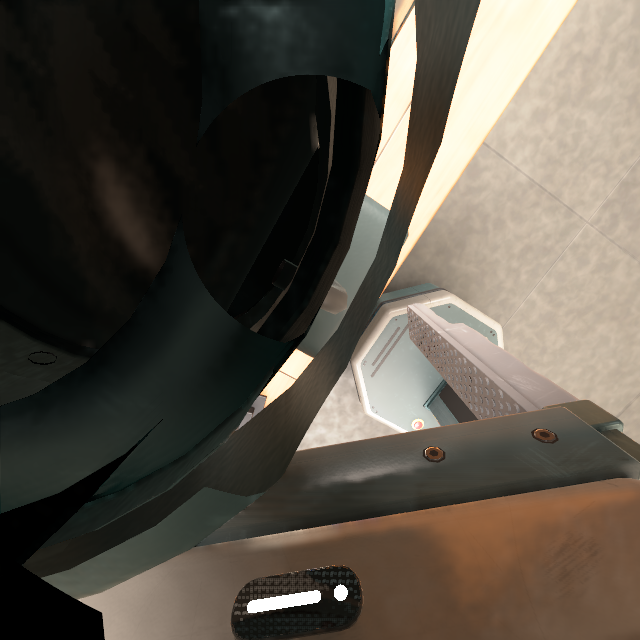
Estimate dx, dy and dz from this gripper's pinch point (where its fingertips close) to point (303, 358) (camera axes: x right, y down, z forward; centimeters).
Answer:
(-2.1, 4.8, 28.5)

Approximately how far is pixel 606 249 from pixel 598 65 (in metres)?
0.665

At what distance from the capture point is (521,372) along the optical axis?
4.30 inches

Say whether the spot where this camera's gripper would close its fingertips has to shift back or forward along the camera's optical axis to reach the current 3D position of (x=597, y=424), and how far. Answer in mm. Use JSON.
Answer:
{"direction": "back", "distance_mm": 128}

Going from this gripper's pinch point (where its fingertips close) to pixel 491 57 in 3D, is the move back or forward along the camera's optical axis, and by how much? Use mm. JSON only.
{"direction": "forward", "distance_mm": 175}

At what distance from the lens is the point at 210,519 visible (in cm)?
1.7

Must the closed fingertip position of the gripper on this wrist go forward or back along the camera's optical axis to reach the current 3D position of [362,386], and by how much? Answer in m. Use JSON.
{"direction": "forward", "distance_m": 0.939}

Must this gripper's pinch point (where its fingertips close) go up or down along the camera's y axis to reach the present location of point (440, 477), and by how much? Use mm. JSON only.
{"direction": "down", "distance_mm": 19}

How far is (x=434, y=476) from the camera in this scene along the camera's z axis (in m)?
0.062

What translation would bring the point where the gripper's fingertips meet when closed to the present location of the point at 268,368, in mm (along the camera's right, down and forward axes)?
(2, -9, -187)

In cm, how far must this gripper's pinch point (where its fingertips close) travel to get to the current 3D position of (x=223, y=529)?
15.2

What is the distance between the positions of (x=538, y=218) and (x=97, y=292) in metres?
1.549

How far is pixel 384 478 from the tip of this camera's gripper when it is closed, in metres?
0.147

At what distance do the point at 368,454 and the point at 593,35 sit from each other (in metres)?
1.694

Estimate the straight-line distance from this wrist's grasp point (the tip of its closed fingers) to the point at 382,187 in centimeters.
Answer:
30.2

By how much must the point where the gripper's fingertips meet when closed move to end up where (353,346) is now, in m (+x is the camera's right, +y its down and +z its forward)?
(0.007, -0.011, -0.188)

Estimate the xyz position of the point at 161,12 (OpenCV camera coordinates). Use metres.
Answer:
(-0.020, -0.038, 0.039)

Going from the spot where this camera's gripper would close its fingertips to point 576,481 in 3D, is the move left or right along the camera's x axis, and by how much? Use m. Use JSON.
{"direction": "right", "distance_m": 0.053}

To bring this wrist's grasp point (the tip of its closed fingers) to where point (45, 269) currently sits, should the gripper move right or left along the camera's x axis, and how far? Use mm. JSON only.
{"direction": "left", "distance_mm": 37}

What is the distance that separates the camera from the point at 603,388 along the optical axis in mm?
1476
